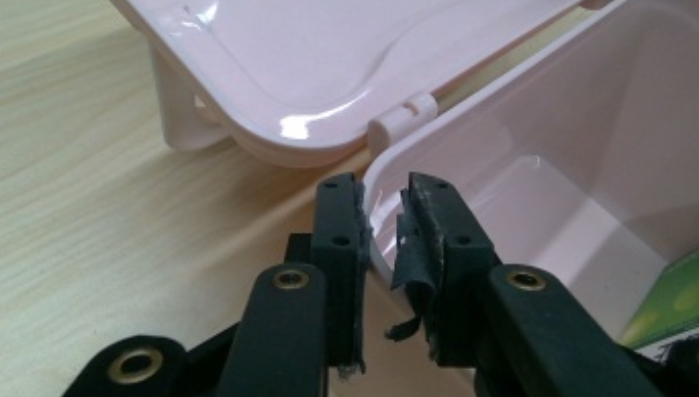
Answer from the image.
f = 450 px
Is the spot at pixel (409, 295) less than 0.2 meters out from the lens? Reply YES or NO.
YES
What's the z-distance of the spot at pixel (56, 246) from the camera? Use m. Leave out the unit.
0.211
Work out whether the spot at pixel (356, 99) or the spot at pixel (223, 238) is the more distant one.
spot at pixel (223, 238)
What's the camera depth reading for the spot at pixel (262, 248)? Use m. Leave out the unit.
0.231
